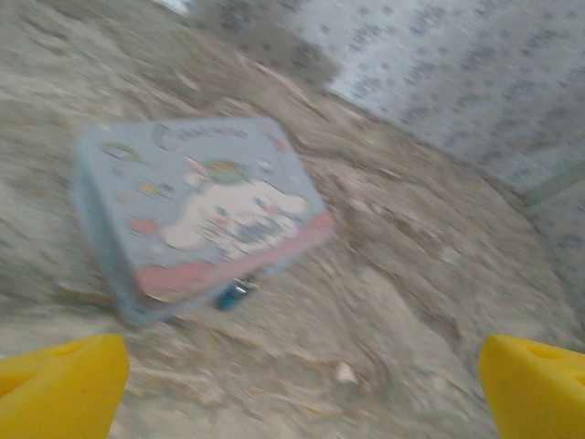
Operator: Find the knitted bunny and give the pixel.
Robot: No knitted bunny in view, so I can't say.
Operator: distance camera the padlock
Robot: About 28.1 centimeters from the camera.
